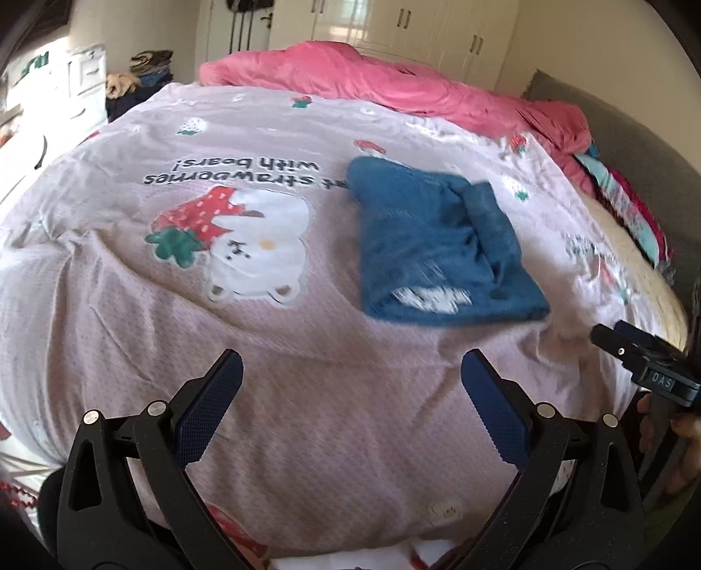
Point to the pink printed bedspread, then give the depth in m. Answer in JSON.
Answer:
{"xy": [306, 394], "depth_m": 0.137}

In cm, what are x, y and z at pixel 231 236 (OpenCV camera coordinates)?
(-9.5, -3.4, 20.2)

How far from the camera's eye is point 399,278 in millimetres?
152

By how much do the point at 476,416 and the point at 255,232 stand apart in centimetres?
21.4

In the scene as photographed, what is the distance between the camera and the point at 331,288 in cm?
18.6

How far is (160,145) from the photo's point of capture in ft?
0.942

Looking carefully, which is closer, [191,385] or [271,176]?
[191,385]

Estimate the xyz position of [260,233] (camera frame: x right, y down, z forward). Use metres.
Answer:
(-0.074, -0.038, 0.213)

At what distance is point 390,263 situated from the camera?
0.157 meters

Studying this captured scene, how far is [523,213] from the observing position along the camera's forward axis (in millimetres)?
374

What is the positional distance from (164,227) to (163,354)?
123 millimetres

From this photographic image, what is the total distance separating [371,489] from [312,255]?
16.6cm

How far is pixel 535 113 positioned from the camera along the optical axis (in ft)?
2.727

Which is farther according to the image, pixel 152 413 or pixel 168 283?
pixel 168 283

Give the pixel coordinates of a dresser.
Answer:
(83,88)

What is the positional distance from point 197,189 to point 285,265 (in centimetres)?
15.1

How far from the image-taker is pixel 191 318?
0.145 m

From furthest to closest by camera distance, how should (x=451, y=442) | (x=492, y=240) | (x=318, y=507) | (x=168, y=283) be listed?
(x=492, y=240) → (x=168, y=283) → (x=451, y=442) → (x=318, y=507)

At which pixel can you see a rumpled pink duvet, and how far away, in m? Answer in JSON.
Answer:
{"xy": [394, 88], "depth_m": 0.658}

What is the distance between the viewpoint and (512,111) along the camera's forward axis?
0.817 m
